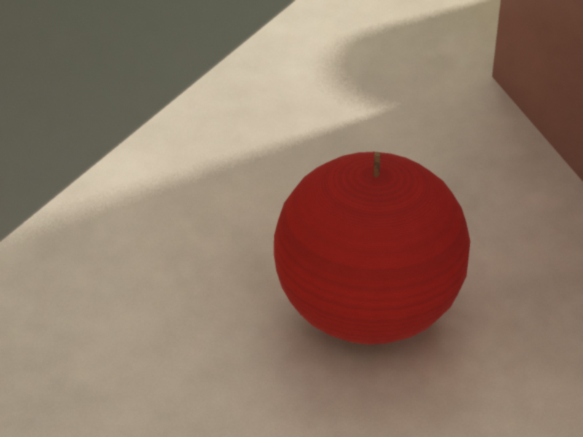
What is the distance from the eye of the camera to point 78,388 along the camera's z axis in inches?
25.46

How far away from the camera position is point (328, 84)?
2.692ft

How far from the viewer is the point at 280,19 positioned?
2.851ft

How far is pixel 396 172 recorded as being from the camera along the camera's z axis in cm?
64.2

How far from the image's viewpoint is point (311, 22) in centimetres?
86.7

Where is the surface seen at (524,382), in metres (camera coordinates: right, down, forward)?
(0.093, 0.065, 0.655)

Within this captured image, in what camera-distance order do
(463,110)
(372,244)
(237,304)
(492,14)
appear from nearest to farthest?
(372,244) < (237,304) < (463,110) < (492,14)

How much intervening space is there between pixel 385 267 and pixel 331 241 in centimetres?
2.3

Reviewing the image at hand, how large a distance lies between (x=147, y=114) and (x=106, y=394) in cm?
173.4

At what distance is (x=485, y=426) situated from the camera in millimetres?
635

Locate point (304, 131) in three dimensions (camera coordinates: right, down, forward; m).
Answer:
(0.006, -0.042, 0.788)

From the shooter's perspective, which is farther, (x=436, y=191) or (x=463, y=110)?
(x=463, y=110)

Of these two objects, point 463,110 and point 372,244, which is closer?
point 372,244

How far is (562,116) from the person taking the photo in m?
0.766

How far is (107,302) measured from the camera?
2.256 ft

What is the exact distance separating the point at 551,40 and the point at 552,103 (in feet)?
0.102

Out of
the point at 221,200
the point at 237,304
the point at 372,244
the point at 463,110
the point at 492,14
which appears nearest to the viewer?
the point at 372,244

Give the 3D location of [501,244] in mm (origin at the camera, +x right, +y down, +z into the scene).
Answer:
(92, 11, 723)

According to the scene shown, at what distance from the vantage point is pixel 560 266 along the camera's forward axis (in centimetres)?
71.2

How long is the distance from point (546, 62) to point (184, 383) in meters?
0.244

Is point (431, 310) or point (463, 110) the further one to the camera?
point (463, 110)

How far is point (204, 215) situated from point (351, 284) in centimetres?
12.8

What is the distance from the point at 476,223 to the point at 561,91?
0.080m
